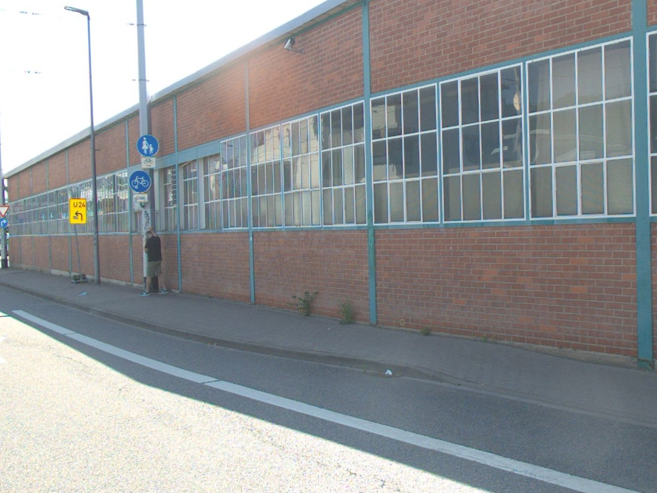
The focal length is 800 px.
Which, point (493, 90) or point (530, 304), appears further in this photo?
point (493, 90)

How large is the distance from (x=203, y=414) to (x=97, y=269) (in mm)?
22362

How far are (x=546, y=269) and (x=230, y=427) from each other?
15.5 feet

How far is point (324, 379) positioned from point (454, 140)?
457 cm

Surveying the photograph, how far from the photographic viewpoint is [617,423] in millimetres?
6795

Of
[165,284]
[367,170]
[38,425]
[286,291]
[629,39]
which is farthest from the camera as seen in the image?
[165,284]

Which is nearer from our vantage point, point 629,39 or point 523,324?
point 629,39

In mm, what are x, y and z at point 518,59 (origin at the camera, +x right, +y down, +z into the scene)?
(2470, -2318, 10216)

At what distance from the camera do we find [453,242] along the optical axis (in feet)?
37.4

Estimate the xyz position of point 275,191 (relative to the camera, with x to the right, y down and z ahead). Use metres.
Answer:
(-1.07, -1.06, 16.25)

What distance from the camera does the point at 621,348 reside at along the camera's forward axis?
9.10 metres

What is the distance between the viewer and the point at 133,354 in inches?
481

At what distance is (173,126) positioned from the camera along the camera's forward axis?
22.0 metres

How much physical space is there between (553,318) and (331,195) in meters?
5.50

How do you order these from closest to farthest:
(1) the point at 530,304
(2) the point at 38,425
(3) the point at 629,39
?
1. (2) the point at 38,425
2. (3) the point at 629,39
3. (1) the point at 530,304

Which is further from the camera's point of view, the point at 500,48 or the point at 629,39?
the point at 500,48

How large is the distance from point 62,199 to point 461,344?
95.8 ft

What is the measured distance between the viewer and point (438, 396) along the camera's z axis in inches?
323

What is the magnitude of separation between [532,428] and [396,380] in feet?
9.07

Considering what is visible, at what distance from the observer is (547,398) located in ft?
26.0

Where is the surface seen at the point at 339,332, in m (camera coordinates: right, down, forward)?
(0.18, 1.29, 12.68)

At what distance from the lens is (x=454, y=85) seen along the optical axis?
1120 centimetres

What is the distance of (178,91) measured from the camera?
69.5ft
